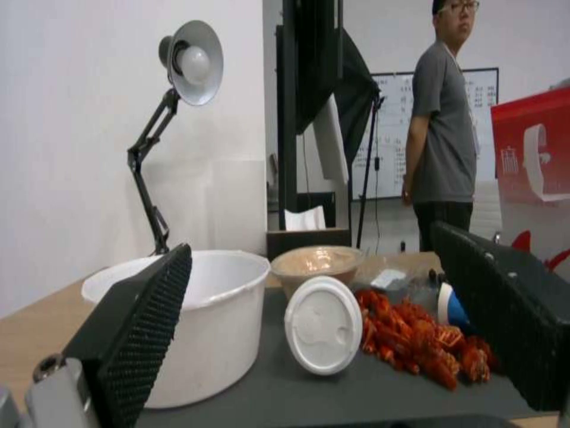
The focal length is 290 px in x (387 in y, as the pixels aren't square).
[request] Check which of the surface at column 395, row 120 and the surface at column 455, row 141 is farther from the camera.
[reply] surface at column 395, row 120
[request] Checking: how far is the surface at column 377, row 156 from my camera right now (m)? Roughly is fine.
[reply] 2.6
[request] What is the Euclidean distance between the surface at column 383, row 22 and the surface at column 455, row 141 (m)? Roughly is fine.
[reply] 1.7
